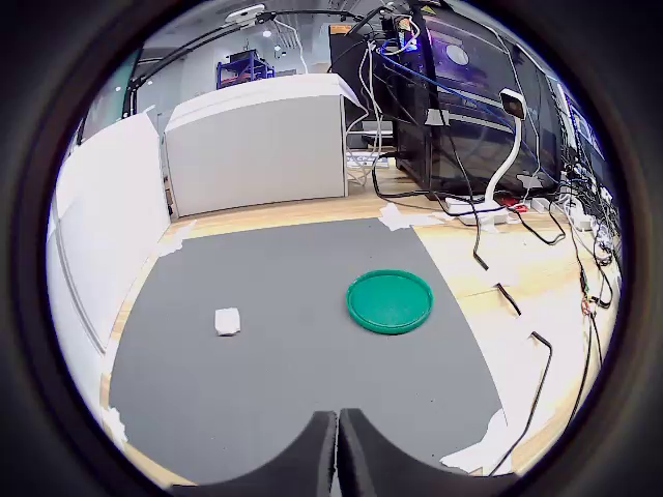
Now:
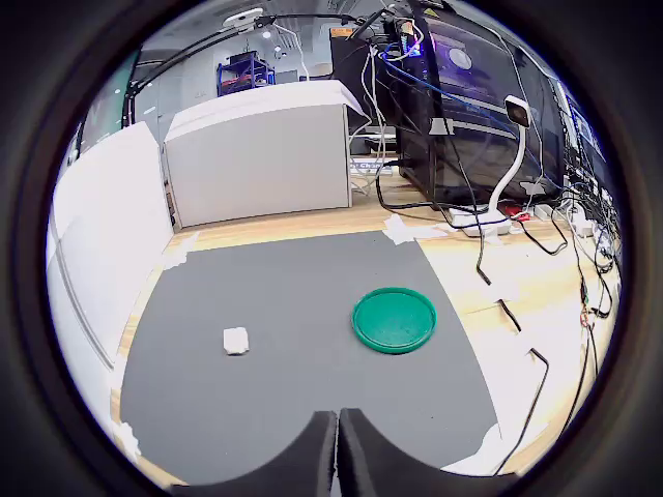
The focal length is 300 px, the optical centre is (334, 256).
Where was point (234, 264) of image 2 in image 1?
[229, 249]
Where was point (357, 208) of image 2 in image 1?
[353, 197]
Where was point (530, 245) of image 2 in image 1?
[528, 235]
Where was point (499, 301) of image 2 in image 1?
[498, 286]
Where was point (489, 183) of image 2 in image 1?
[485, 176]
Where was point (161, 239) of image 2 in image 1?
[157, 229]
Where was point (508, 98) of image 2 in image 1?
[503, 91]
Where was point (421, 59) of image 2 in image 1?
[417, 53]
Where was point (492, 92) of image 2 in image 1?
[489, 87]
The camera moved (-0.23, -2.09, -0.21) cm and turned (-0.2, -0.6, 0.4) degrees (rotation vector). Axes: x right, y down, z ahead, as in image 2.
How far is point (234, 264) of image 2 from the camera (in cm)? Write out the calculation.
Same point in image 1: (229, 249)
Lens distortion: too large to triangulate
Estimated depth ~ 38.9 cm
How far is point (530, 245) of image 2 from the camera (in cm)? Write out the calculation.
Same point in image 1: (528, 235)
Lens distortion: too large to triangulate
Estimated depth ~ 37.0 cm
